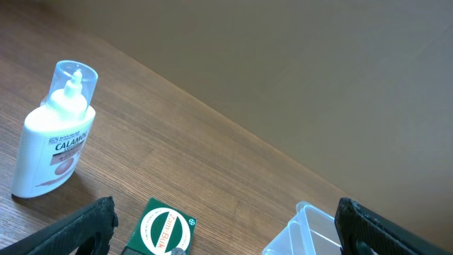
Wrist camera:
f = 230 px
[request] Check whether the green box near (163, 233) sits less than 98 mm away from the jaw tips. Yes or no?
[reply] no
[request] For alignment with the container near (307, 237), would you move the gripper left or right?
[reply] The answer is right.
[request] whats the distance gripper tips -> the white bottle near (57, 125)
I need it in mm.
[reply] 168 mm away.
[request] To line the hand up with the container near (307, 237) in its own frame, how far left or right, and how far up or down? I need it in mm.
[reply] Shift 86 mm to the right and 139 mm down.
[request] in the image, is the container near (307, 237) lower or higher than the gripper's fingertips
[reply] In the image, the container near (307, 237) appears lower than the gripper's fingertips.
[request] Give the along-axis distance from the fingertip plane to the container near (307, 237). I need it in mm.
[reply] Close to 96 mm.
